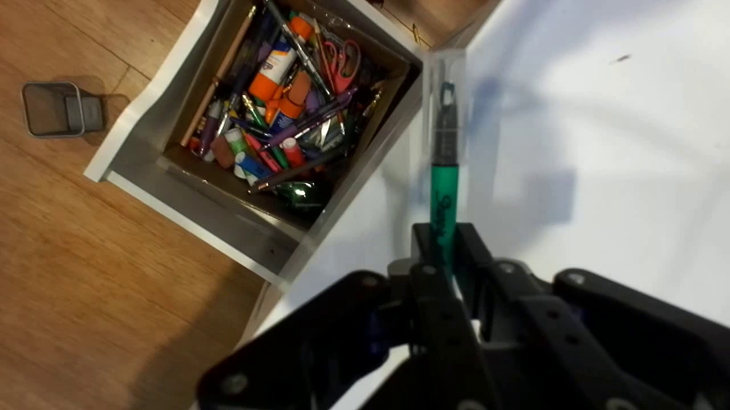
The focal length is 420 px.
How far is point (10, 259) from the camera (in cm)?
89.8
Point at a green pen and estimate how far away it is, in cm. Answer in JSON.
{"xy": [445, 70], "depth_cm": 15.3}
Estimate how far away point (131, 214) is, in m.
0.905
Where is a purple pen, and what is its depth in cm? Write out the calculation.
Location: (331, 109)
Edges: (266, 149), (352, 95)
Span in the image = √((352 - 266)² + (149 - 95)²) = 102 px
Actual span ≈ 12.3 cm
Depth = focal length × actual span / span in the image = 420 × 12.3 / 102 = 50.6 cm
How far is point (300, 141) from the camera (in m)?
0.517
